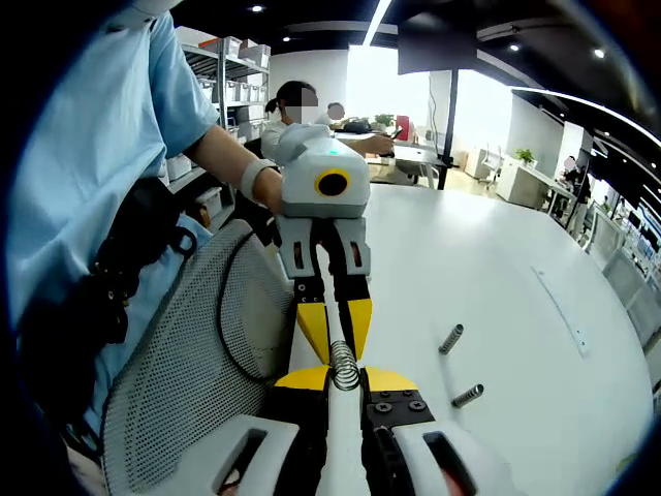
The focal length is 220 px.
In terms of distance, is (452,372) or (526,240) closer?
(452,372)

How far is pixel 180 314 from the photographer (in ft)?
0.576

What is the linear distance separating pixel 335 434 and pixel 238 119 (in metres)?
3.410

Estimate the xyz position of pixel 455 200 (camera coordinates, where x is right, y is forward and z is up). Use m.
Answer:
(0.419, 0.697, 0.232)

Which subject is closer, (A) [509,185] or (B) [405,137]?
(B) [405,137]

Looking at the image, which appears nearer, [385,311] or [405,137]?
[385,311]

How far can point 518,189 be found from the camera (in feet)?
8.432

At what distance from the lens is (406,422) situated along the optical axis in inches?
2.40

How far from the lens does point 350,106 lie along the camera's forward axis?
11.171 ft

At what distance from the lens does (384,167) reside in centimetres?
355.8

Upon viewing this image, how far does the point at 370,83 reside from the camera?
3.032 metres

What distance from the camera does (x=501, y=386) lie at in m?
0.215

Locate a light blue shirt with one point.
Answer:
[93, 185]

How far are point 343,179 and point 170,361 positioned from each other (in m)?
0.229

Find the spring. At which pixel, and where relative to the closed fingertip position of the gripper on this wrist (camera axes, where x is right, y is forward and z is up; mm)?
(344,369), offset (-2, -11, 2)

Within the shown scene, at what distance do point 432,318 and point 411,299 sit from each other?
0.050m

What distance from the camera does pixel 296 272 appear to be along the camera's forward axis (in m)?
0.168

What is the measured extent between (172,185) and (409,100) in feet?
13.166

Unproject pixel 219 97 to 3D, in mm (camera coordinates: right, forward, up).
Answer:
(-1163, 1397, 1600)
